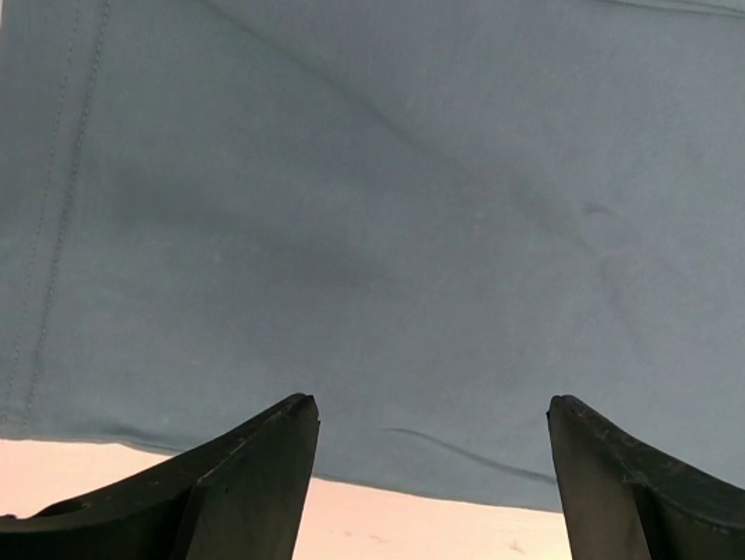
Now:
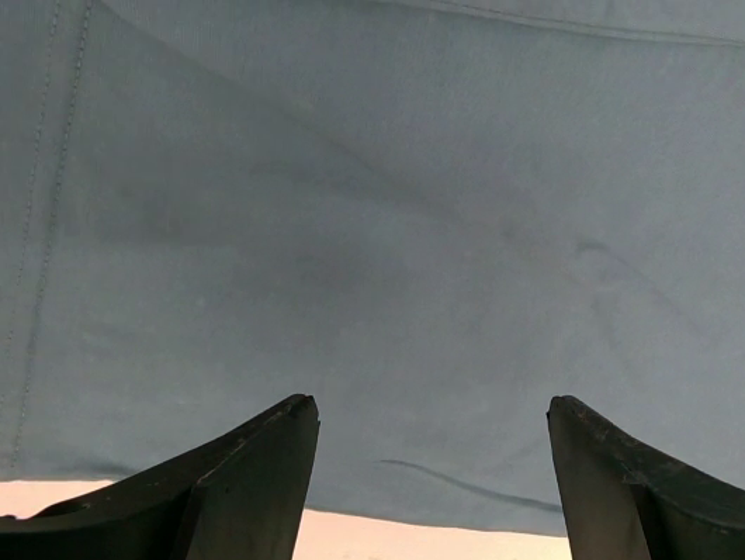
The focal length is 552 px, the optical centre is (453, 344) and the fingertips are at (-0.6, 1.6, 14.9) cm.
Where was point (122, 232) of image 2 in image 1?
[142, 183]
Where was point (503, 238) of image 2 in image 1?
[513, 199]
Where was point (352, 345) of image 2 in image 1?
[362, 305]
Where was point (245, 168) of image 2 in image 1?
[262, 120]
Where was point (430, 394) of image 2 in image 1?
[439, 359]
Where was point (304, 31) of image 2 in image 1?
out of view
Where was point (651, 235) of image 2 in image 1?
[656, 202]
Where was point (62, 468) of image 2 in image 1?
[74, 428]
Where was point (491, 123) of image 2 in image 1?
[503, 81]
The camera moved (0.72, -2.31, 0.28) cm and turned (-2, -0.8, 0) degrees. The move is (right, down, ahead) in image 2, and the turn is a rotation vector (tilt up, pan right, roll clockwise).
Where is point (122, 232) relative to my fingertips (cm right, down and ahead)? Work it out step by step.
Same point in image 1: (142, 183)
Lens distortion: small
With the camera's turn undone = (142, 183) rotated by (2, 0.8, 0) degrees = (149, 163)
Disparity in y = 163 - 232 = -69 px
Pixels from centre = 163 - 344 = -181 px
Depth = (focal length * move down - pixels from centre * move ahead) / disparity = (552 * (-2.31) - (-181) * 0.28) / (-69) = (-1275.12 - (-50.68)) / (-69) = -1224.44 / (-69) = 17.7 cm
Right of the camera = (x - centre x) * depth / focal length = (122 - 453) * 17.7 / 552 = -10.6 cm
Down from the camera = (y - centre y) * depth / focal length = (232 - 344) * 17.7 / 552 = -3.6 cm
From the fingertips = (right, down, depth) - fingertips = (-10.6, -3.6, 17.7) - (-0.6, 1.6, 14.9) = (-10.0, -5.2, 2.8) cm
Would the fingertips close on that exact spot? no
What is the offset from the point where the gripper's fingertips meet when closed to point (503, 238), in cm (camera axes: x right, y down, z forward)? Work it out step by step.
Same point in image 1: (513, 199)
Lens distortion: small
With the camera's turn undone = (513, 199) rotated by (2, 0.8, 0) degrees = (521, 178)
Disparity in y = 178 - 238 = -60 px
Pixels from centre = 178 - 344 = -166 px
Depth = (focal length * move down - pixels from centre * move ahead) / disparity = (552 * (-2.31) - (-166) * 0.28) / (-60) = (-1275.12 - (-46.48)) / (-60) = -1228.64 / (-60) = 20.5 cm
Right of the camera = (x - centre x) * depth / focal length = (503 - 453) * 20.5 / 552 = 1.9 cm
Down from the camera = (y - centre y) * depth / focal length = (238 - 344) * 20.5 / 552 = -3.9 cm
From the fingertips = (right, down, depth) - fingertips = (1.9, -3.9, 20.5) - (-0.6, 1.6, 14.9) = (2.5, -5.5, 5.6) cm
Would the fingertips close on that exact spot? no
